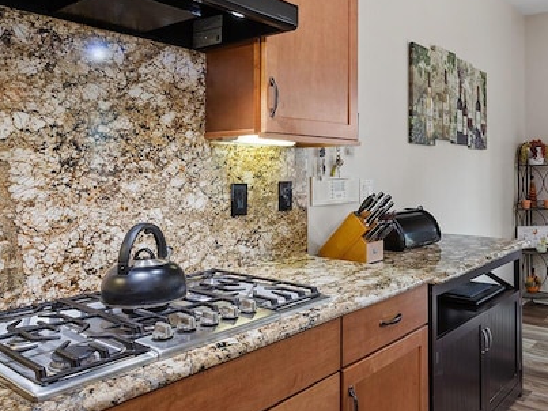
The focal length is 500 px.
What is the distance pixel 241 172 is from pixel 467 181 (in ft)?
7.47

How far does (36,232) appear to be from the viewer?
4.89 ft

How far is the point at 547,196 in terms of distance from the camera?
4414 mm

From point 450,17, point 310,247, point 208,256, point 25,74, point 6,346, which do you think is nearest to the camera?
point 6,346

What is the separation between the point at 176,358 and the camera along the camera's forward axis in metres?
1.06

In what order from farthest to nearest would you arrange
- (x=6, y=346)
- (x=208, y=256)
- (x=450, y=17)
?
(x=450, y=17)
(x=208, y=256)
(x=6, y=346)

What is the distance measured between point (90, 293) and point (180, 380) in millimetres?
671

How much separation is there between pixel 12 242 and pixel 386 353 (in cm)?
116

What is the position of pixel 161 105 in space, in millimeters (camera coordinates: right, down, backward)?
(-383, -347, -1769)

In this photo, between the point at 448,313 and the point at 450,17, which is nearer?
the point at 448,313

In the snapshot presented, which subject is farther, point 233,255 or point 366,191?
point 366,191

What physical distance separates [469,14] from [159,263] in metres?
3.33

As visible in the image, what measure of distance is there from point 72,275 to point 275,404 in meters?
0.73

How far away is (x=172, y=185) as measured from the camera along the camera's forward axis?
180 cm

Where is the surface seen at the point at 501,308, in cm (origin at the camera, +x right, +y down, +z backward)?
(114, 52, -239)

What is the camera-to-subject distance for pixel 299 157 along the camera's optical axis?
227 centimetres

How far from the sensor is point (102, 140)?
1.62 m

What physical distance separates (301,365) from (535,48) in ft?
14.5

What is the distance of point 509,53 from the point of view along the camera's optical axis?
4.27m

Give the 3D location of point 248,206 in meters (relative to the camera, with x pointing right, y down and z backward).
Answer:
(-0.10, 0.00, -2.05)

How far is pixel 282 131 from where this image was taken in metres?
1.73

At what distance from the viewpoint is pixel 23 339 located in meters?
1.16

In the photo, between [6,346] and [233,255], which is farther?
[233,255]
